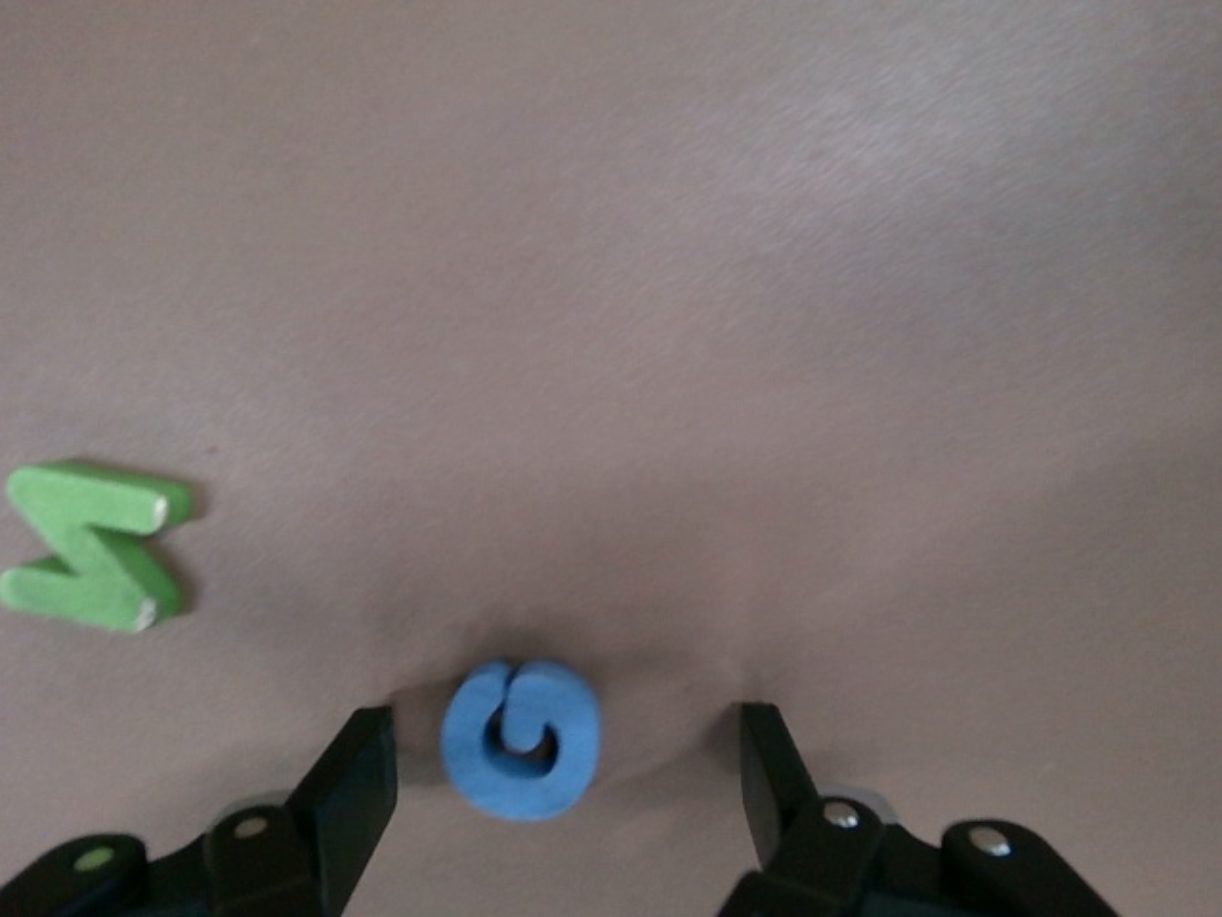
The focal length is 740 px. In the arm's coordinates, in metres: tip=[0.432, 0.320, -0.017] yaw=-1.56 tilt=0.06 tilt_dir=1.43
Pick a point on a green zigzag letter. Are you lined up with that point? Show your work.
Green zigzag letter: at (90, 511)
Spot straight below the gripper: (566, 730)
Gap right in the picture ≈ -0.090 m
Gap up in the picture ≈ 0.053 m
Picture right, in the arm's axes = (cos(yaw), sin(yaw)) = (cos(-1.56), sin(-1.56)) = (0.011, -1.000)
Picture up, in the arm's axes = (-sin(yaw), cos(yaw)) = (1.000, 0.011)
Move = gap right × picture right + gap up × picture up = -0.090 × (0.011, -1.000) + 0.053 × (1.000, 0.011) = (0.052, 0.091) m
New position = tip + move = (0.432, 0.320) + (0.052, 0.091) = (0.484, 0.411) m
Distance to move = √(0.052² + 0.091²) = 0.105 m
Lined up (within 0.02 m)? 0.105 ≥ 0.02, so no
